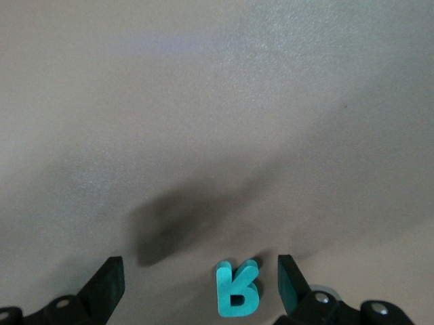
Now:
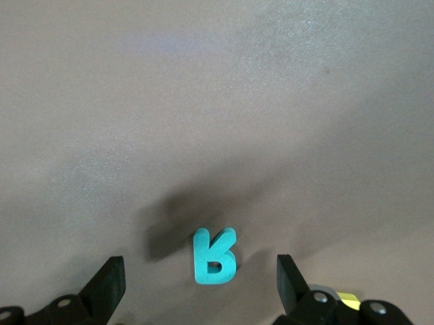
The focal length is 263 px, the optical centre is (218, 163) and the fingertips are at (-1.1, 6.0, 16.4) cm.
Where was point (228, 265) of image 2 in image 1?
[251, 297]
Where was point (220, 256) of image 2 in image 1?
[242, 289]
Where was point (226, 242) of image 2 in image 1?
[248, 275]
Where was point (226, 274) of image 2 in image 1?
[249, 306]
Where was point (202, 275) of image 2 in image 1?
[225, 308]
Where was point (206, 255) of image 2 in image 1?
[228, 288]
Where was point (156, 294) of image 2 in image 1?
out of view
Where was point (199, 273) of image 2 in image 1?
[222, 306]
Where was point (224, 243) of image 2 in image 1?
[247, 276]
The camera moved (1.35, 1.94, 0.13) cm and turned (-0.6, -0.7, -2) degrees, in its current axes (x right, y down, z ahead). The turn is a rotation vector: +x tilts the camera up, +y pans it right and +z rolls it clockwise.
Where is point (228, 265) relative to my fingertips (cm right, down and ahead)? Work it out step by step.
Match in image 1: (251, 297)
Lens distortion: small
Corrected for the turn = (251, 297) rotated by (0.6, 0.7, 2) degrees = (249, 295)
Shift in y = 295 − 265 = 30 px
Pixels from centre = 295 − 163 = 132 px
Depth = (focal length × move down − pixels from centre × move ahead) ÷ shift = (263 × 1.94 − 132 × 0.13) ÷ 30 = (510.22 − 17.16) ÷ 30 = 493.06 ÷ 30 = 16.4 cm
Right of the camera = (x − centre x) × depth ÷ focal length = (228 − 218) × 16.4 ÷ 263 = 0.6 cm
Down from the camera = (y − centre y) × depth ÷ focal length = (265 − 163) × 16.4 ÷ 263 = 6.4 cm
Offset = (right, down, depth) − fingertips = (0.6, 6.4, 16.4) − (-1.1, 6.0, 16.4) = (1.7, 0.4, 0.0) cm
Between the fingers? yes
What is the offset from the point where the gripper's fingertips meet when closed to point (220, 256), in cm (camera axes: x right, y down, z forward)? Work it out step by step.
Match in image 1: (242, 289)
Lens distortion: small
Corrected for the turn = (242, 289) rotated by (0.6, 0.7, 2) degrees = (241, 287)
Shift in y = 287 − 256 = 31 px
Pixels from centre = 287 − 163 = 124 px
Depth = (focal length × move down − pixels from centre × move ahead) ÷ shift = (263 × 1.94 − 124 × 0.13) ÷ 31 = (510.22 − 16.12) ÷ 31 = 494.1 ÷ 31 = 15.9 cm
Right of the camera = (x − centre x) × depth ÷ focal length = (220 − 218) × 15.9 ÷ 263 = 0.1 cm
Down from the camera = (y − centre y) × depth ÷ focal length = (256 − 163) × 15.9 ÷ 263 = 5.6 cm
Offset = (right, down, depth) − fingertips = (0.1, 5.6, 15.9) − (-1.1, 6.0, 16.4) = (1.2, -0.4, -0.5) cm
Between the fingers? yes
